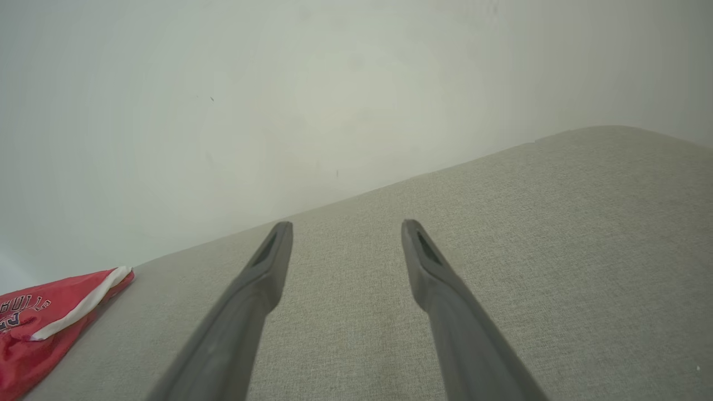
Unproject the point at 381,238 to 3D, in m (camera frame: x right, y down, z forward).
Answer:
(0.030, 0.019, 0.322)

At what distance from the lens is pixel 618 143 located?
335 mm

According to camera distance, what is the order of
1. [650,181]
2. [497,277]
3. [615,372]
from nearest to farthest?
[615,372], [497,277], [650,181]

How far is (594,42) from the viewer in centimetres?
46.4

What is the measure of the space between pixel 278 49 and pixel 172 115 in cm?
28.2

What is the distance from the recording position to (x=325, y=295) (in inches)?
10.81

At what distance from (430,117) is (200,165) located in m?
0.534

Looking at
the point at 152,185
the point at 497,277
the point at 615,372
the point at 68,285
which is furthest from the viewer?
the point at 152,185

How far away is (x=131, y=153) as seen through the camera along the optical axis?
632 millimetres

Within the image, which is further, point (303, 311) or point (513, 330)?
point (303, 311)

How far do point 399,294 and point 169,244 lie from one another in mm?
766

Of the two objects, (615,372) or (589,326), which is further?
(589,326)

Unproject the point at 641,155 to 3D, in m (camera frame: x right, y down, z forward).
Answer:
(0.329, -0.077, 0.297)

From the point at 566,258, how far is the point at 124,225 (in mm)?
969

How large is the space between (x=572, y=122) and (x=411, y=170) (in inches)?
13.11

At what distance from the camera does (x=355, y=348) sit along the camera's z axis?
0.711 feet

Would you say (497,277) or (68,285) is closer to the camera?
(497,277)

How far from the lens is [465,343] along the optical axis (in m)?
0.061

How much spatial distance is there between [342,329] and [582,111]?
0.627m

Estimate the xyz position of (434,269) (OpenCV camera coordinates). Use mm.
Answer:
(24, 15, 83)

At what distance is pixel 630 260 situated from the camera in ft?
0.638

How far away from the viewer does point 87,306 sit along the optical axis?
410 mm

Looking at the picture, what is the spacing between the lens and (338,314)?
0.250 m
